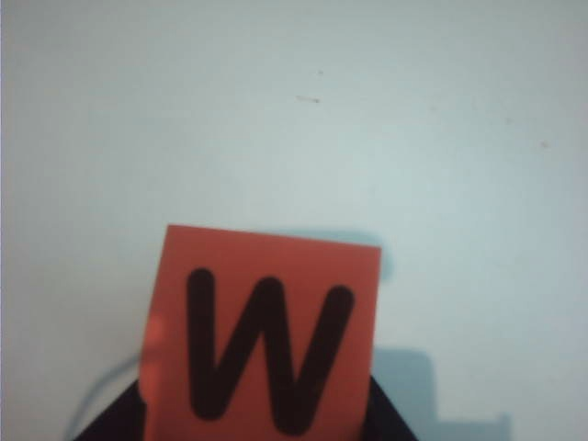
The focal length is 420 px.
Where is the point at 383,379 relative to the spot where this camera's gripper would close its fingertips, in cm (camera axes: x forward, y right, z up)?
(9.8, 4.8, -3.7)

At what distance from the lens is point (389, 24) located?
0.823ft

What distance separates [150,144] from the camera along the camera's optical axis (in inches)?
9.31

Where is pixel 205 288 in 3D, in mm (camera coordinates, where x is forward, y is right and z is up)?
(94, -21, -15)

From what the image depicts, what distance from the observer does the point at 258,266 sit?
0.311ft

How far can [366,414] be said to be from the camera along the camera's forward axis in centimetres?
8.5

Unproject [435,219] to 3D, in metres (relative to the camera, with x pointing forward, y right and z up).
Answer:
(0.214, 0.070, 0.000)

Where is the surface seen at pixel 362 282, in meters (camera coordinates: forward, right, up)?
(0.090, 0.014, -0.014)

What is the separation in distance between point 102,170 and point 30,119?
0.192ft

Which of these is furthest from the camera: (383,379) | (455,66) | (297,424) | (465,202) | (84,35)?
(84,35)

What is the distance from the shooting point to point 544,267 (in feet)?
0.669

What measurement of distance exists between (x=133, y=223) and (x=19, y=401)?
0.099m

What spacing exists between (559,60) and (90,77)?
10.74 inches

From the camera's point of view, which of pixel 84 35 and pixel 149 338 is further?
pixel 84 35

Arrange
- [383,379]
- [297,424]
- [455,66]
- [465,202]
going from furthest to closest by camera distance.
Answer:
[455,66]
[465,202]
[383,379]
[297,424]

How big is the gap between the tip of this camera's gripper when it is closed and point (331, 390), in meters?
0.019

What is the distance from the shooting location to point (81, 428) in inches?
7.68

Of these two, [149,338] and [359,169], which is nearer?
[149,338]

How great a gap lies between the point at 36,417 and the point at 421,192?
218mm

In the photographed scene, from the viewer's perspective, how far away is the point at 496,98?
0.761ft

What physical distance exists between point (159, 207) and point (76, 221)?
45 millimetres

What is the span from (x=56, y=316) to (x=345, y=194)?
0.524ft

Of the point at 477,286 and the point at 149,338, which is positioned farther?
the point at 477,286

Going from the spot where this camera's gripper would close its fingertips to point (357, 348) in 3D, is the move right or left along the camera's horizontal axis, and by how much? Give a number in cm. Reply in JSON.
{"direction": "right", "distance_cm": 2.1}

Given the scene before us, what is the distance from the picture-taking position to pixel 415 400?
0.625 feet

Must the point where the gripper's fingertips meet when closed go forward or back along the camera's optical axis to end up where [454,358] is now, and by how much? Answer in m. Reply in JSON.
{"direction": "forward", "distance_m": 0.099}

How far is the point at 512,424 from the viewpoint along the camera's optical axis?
0.608 feet
